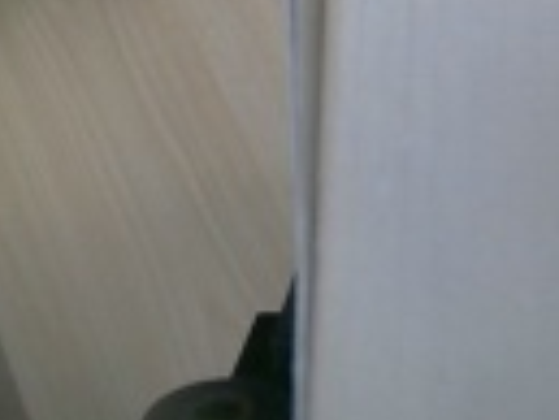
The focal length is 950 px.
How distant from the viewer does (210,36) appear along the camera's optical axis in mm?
377

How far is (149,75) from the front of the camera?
1.238 ft

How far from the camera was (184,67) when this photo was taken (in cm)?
37.5

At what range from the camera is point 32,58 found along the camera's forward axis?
389 millimetres

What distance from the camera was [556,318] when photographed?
0.207 feet

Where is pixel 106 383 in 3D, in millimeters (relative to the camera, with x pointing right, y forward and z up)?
(-58, 344, -60)

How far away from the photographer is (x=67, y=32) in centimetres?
39.0

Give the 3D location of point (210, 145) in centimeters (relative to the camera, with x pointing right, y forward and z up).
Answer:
(-2.4, 36.3, 2.4)

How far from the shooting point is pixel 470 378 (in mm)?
63

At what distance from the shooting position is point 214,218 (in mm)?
353

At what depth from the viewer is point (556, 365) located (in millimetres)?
62

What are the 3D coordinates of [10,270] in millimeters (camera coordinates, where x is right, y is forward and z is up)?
(-95, 365, -22)
